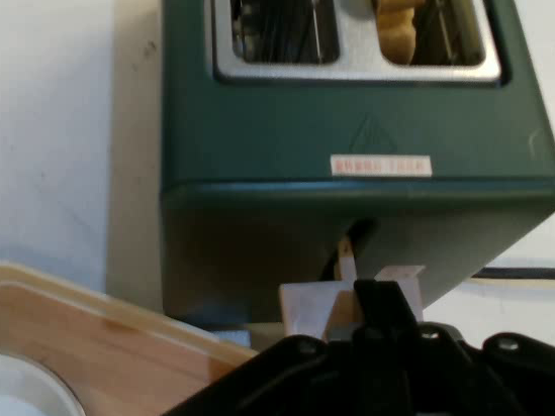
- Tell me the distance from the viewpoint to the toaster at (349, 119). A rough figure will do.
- around 19 cm
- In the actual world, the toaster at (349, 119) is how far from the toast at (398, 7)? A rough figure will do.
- around 4 cm
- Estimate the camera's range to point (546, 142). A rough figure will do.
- around 19 cm
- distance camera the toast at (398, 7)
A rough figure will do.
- around 20 cm
